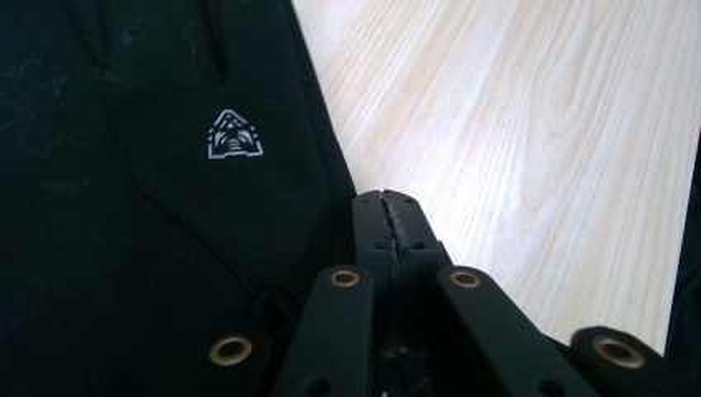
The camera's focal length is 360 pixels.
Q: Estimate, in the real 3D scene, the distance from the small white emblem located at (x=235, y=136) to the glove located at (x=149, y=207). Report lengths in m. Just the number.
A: 0.029
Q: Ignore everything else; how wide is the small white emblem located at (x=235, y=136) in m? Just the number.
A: 0.013
